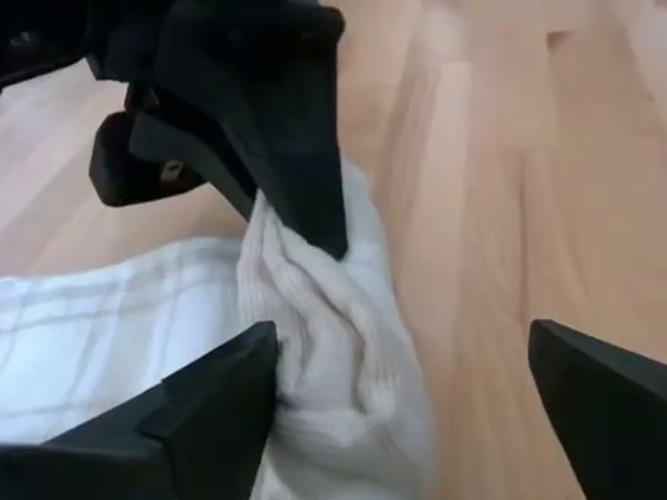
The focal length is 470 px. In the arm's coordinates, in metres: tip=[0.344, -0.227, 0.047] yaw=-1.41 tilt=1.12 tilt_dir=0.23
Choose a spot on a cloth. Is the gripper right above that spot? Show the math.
Cloth: pixel (23, 354)
Where the gripper would land: (403, 365)
Gap right in the picture ~ -0.169 m
Gap up in the picture ~ 0.052 m
Picture right, in the arm's axes = (cos(yaw), sin(yaw)) = (cos(-1.41), sin(-1.41)) = (0.160, -0.987)
Picture up, in the arm's axes = (-sin(yaw), cos(yaw)) = (0.987, 0.160)
Move = gap right * picture right + gap up * picture up = -0.169 * (0.160, -0.987) + 0.052 * (0.987, 0.160) = (0.024, 0.175) m
Target = tip + move = (0.344, -0.227) + (0.024, 0.175) = (0.368, -0.052) m
Distance to move = sqrt(0.024**2 + 0.175**2) = 0.177 m
Lined up (within 0.02 m)? 0.177 >= 0.02, so no
